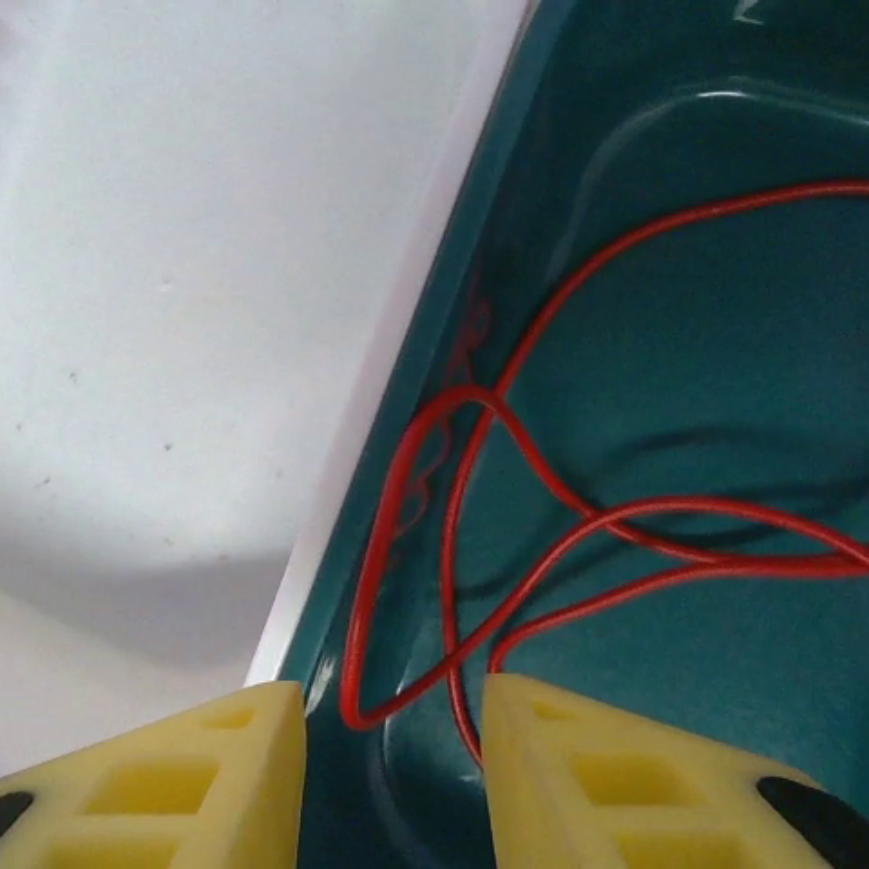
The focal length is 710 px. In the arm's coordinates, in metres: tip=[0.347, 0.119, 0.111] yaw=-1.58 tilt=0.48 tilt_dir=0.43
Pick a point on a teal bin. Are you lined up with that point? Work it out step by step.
Teal bin: pixel (592, 75)
Spot straight below the gripper: (468, 575)
Gap right in the image ≈ 0.032 m
Gap up in the image ≈ 0.110 m
Image right, in the arm's axes = (cos(yaw), sin(yaw)) = (cos(-1.58), sin(-1.58)) = (-0.009, -1.000)
Image up, in the arm's axes = (-sin(yaw), cos(yaw)) = (1.000, -0.009)
Move = gap right * image right + gap up * image up = 0.032 * (-0.009, -1.000) + 0.110 * (1.000, -0.009) = (0.110, -0.033) m
Goal = tip + move = (0.347, 0.119) + (0.110, -0.033) = (0.457, 0.086) m
Distance to move = sqrt(0.110^2 + (-0.033)^2) = 0.115 m
Lined up (within 0.02 m)? 0.115 >= 0.02, so no
